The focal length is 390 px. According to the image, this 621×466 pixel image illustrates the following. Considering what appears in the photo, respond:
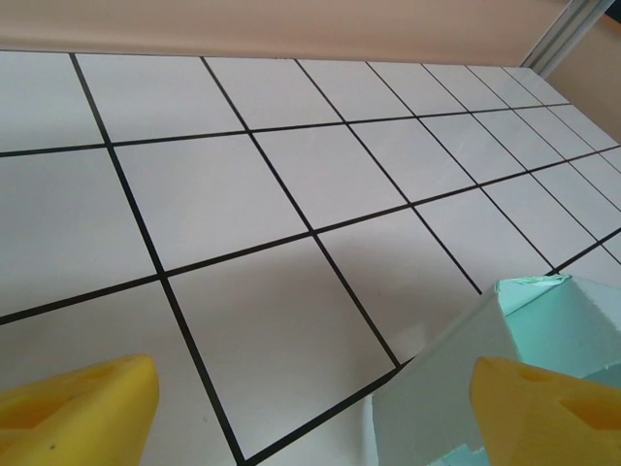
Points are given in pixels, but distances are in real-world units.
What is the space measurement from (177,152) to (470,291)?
227 millimetres

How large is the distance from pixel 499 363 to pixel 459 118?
411 mm

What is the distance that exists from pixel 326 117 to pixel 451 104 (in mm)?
197

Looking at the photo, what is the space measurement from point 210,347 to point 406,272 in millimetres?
142

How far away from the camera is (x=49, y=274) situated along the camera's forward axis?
182 mm

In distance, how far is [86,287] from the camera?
18.5 cm

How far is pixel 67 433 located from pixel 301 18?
41.9 cm

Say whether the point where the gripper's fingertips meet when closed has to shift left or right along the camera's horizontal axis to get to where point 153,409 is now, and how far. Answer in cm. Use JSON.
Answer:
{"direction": "left", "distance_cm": 4.0}

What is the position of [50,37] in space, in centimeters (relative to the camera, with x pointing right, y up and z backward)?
(-19.3, 14.8, -28.5)

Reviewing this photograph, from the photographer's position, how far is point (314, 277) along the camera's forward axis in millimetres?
236

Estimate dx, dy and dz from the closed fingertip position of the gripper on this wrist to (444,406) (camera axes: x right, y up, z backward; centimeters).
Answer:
(4.9, -2.9, -4.8)

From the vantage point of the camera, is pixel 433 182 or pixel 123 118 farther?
pixel 433 182

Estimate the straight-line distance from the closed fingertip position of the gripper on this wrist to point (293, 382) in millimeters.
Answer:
107

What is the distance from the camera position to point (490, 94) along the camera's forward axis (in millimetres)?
519

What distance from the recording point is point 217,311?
0.201 metres

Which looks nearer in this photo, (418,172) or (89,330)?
(89,330)

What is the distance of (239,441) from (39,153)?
19.3 centimetres

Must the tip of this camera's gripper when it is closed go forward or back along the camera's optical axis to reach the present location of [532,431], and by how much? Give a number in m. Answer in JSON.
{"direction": "back", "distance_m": 0.023}

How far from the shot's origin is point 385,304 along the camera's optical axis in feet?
0.795

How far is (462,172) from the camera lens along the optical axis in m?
0.372

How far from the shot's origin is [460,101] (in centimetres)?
47.1

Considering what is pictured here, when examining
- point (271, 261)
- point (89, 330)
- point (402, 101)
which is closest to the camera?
point (89, 330)

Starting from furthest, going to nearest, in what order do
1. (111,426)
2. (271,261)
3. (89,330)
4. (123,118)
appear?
1. (123,118)
2. (271,261)
3. (89,330)
4. (111,426)

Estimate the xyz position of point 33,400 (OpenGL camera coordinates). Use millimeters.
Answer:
(-52, -31, -71)

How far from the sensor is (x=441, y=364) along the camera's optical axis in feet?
0.490

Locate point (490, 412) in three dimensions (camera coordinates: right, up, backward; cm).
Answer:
(4.1, -4.0, -8.6)

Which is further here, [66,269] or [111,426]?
[66,269]
